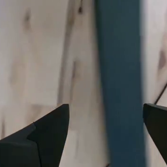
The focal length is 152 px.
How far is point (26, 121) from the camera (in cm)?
20.6
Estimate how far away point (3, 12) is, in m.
0.20
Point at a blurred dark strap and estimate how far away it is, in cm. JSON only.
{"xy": [121, 78], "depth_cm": 20.2}
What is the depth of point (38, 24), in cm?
19.8
